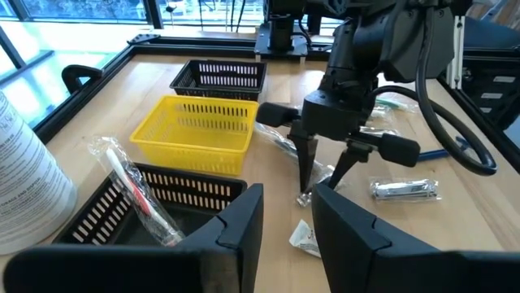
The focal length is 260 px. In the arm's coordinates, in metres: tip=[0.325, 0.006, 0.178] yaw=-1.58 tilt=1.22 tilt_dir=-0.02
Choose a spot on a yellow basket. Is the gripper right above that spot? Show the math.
Yellow basket: at (196, 131)
Spot straight below the gripper: below the image
Error right in the image ≈ -0.114 m
Error up in the image ≈ 0.274 m
Image right, in the arm's axes = (cos(yaw), sin(yaw)) = (cos(-1.58), sin(-1.58)) = (-0.009, -1.000)
Image up, in the arm's axes = (-sin(yaw), cos(yaw)) = (1.000, -0.009)
Move = error right * image right + error up * image up = -0.114 * (-0.009, -1.000) + 0.274 * (1.000, -0.009) = (0.275, 0.112) m
Target = tip + move = (0.325, 0.006) + (0.275, 0.112) = (0.600, 0.118) m
Length of the move = sqrt(0.275^2 + 0.112^2) = 0.297 m
Lined up (within 0.02 m)? 0.297 >= 0.02, so no
